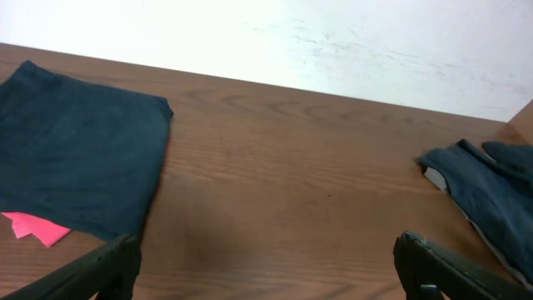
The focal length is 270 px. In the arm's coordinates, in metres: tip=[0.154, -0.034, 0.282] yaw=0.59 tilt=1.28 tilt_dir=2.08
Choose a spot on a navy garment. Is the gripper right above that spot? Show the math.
Navy garment: pixel (84, 130)
Where the gripper would land: below the picture
Error right in the picture: about -0.224 m
Error up in the picture: about 0.263 m
Picture right, in the arm's axes = (cos(yaw), sin(yaw)) = (cos(0.59), sin(0.59)) = (0.831, 0.556)
Picture up, in the arm's axes = (-sin(yaw), cos(yaw)) = (-0.556, 0.831)
Move = error right * picture right + error up * picture up = -0.224 * (0.831, 0.556) + 0.263 * (-0.556, 0.831) = (-0.332, 0.094) m
Goal = tip + move = (0.154, -0.034) + (-0.332, 0.094) = (-0.178, 0.060) m
Distance to move = sqrt((-0.332)^2 + 0.094^2) = 0.345 m
Lined up (within 0.02 m)? 0.345 >= 0.02, so no
